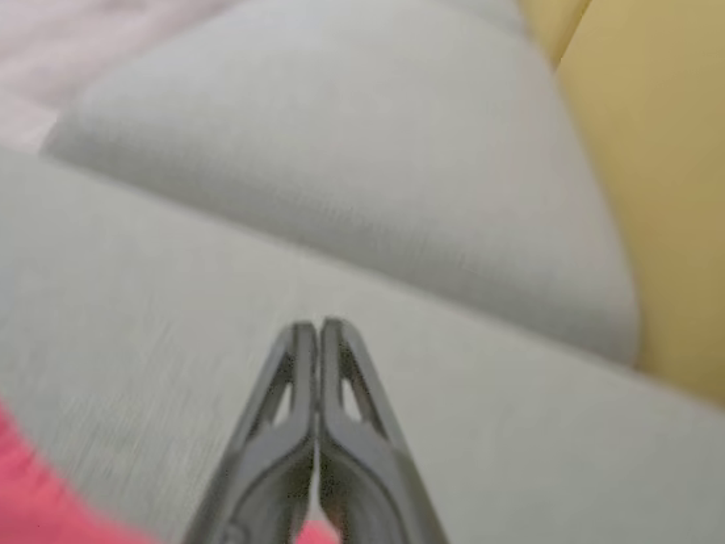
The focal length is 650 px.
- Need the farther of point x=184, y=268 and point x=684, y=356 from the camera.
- point x=684, y=356
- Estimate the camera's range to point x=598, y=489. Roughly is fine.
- 300mm
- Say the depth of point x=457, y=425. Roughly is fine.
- 298mm
